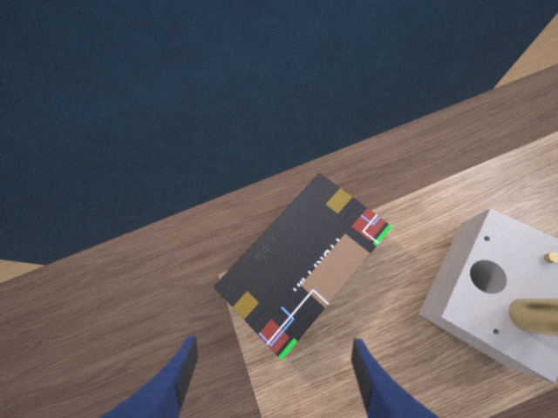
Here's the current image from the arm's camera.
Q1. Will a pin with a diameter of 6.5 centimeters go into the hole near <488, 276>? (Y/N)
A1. N

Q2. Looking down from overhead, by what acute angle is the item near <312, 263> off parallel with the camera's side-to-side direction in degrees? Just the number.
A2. 47

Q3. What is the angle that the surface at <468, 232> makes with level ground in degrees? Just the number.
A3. 90

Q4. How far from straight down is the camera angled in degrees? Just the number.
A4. 20

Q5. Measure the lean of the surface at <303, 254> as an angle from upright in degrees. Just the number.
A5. 90

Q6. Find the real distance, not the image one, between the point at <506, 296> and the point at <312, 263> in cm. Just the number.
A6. 18.1

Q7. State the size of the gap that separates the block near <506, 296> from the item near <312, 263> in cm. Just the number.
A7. 7.3

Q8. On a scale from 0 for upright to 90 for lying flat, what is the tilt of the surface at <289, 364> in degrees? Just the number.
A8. 90

